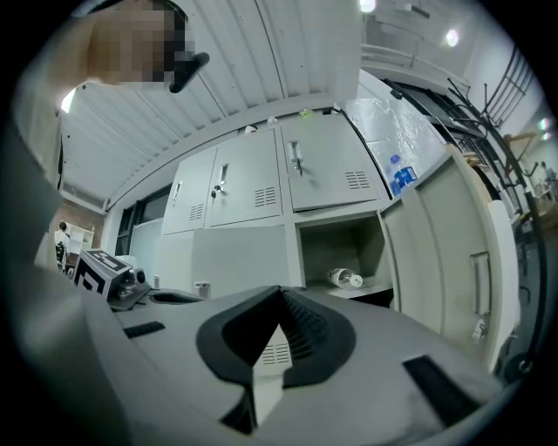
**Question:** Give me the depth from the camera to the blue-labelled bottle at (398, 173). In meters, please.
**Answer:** 0.279 meters

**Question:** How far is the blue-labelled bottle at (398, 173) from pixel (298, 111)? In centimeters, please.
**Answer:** 135.1 centimeters

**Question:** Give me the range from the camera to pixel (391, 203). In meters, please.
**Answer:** 0.262 meters

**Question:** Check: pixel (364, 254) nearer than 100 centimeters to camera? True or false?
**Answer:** True

